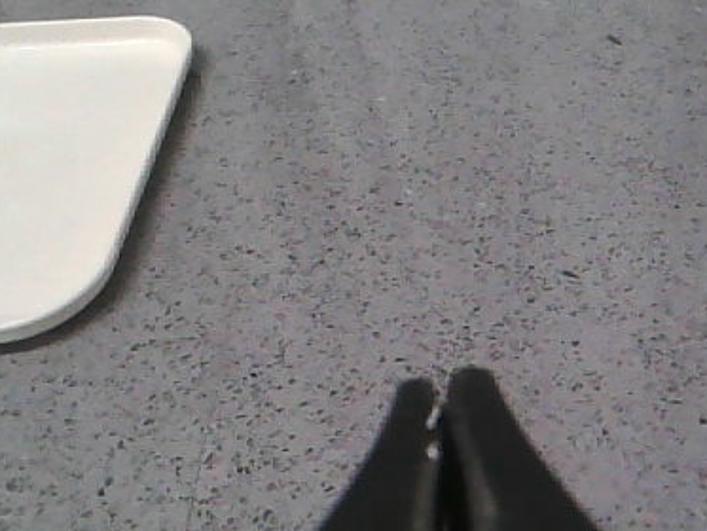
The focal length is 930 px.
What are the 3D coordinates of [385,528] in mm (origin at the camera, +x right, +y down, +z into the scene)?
(3, 22, 81)

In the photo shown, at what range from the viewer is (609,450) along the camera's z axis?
27.8 cm

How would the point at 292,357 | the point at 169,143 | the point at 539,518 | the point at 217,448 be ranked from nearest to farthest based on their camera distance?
1. the point at 539,518
2. the point at 217,448
3. the point at 292,357
4. the point at 169,143

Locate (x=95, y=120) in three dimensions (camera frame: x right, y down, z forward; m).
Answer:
(-0.118, -0.067, 0.440)

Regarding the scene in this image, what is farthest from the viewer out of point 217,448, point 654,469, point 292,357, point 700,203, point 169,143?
point 169,143

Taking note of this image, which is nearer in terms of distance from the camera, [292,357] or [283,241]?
[292,357]

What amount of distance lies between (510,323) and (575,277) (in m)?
0.032

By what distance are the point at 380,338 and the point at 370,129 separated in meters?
0.128

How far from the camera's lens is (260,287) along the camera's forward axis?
34.9cm

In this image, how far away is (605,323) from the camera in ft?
1.033

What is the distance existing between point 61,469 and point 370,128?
195 mm

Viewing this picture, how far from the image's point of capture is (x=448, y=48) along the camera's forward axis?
463 mm

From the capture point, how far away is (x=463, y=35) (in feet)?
1.547

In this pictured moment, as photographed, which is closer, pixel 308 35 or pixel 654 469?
pixel 654 469

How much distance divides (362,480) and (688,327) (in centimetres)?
24.7

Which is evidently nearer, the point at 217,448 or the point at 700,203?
the point at 217,448

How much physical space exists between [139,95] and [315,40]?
9.5cm

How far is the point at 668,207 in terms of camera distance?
13.99 inches

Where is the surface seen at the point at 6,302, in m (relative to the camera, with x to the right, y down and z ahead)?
(-0.125, 0.013, 0.355)

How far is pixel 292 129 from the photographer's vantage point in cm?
42.2

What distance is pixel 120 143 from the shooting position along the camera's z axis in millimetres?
423

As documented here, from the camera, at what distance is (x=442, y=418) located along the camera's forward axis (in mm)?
101

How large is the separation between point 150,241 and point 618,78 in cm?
22.4
